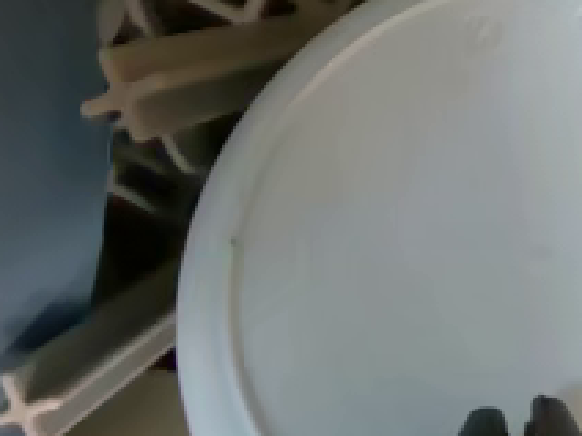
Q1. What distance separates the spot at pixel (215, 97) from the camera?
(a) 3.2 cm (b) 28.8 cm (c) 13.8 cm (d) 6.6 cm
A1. (c) 13.8 cm

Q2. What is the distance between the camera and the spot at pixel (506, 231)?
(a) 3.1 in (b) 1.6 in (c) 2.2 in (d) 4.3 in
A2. (d) 4.3 in

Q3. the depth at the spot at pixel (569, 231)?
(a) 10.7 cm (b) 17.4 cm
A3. (a) 10.7 cm

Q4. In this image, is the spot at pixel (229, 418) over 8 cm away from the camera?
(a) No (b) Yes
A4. (b) Yes

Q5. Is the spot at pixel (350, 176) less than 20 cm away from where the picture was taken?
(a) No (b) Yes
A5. (b) Yes

